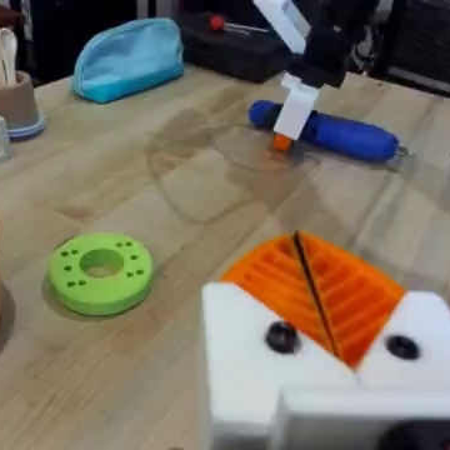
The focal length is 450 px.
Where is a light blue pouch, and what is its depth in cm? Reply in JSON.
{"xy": [129, 58], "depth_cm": 71.5}
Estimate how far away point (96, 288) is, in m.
0.365
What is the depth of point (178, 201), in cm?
50.6
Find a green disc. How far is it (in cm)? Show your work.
Position in the image: (101, 263)
Edge pixels: (48, 273), (151, 273)
Span in the image = 151 - 48 = 103 px
Physical span ≈ 8.5 cm
Distance = focal length · physical span / span in the image = 450 · 8.5 / 103 = 37.1 cm
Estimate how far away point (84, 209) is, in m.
0.482
